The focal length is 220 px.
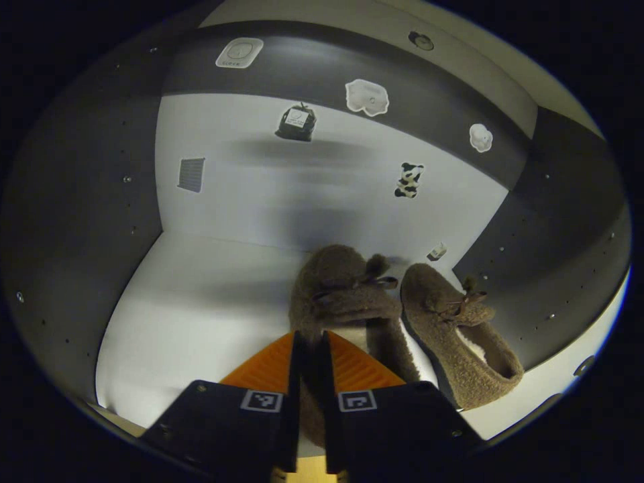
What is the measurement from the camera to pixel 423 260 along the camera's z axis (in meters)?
0.333

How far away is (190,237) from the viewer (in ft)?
0.746

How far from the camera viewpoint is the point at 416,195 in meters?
0.239

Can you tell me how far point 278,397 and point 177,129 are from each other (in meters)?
0.243

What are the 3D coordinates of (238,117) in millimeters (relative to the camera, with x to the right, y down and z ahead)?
(-74, -129, 154)

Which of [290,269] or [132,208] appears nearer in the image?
[132,208]

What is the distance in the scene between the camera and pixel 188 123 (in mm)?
144

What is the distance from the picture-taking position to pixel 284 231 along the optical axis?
253mm

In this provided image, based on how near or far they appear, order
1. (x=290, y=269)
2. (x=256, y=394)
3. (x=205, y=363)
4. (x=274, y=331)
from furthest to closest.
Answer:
(x=290, y=269) > (x=274, y=331) > (x=205, y=363) > (x=256, y=394)

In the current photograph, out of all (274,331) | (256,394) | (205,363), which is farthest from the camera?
(274,331)

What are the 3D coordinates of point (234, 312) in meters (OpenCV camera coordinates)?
(-0.078, 0.073, 0.171)

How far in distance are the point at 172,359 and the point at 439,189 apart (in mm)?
341

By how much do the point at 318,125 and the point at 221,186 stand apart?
120 mm

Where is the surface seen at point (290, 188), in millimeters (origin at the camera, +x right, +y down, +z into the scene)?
(-33, -62, 215)

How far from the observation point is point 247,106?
14.8cm

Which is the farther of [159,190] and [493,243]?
[493,243]

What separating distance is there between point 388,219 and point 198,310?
9.53 inches

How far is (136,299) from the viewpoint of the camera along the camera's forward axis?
13.6 cm

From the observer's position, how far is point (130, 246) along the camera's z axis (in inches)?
5.74

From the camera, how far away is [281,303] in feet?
0.650

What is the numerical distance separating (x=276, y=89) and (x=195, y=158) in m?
0.109

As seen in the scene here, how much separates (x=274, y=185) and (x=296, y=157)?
40 millimetres

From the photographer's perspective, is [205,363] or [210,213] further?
[210,213]
